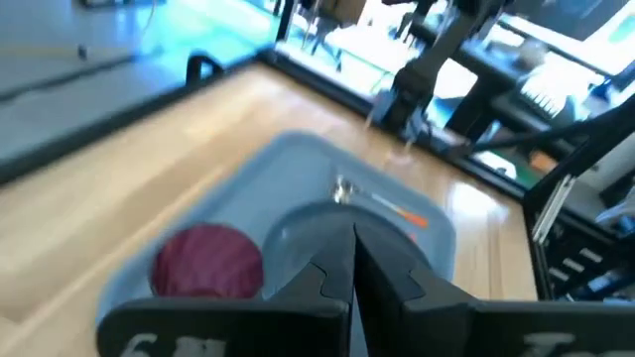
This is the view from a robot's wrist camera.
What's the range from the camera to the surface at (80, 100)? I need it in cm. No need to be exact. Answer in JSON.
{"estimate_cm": 177}
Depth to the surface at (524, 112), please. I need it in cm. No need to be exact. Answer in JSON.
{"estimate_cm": 100}
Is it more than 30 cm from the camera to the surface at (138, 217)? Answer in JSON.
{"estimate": true}
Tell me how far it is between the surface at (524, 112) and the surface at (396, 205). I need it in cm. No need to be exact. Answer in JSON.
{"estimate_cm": 70}
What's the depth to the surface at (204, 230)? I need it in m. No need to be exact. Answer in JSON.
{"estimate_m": 0.29}
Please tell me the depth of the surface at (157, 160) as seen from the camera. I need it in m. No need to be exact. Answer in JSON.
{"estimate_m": 0.47}
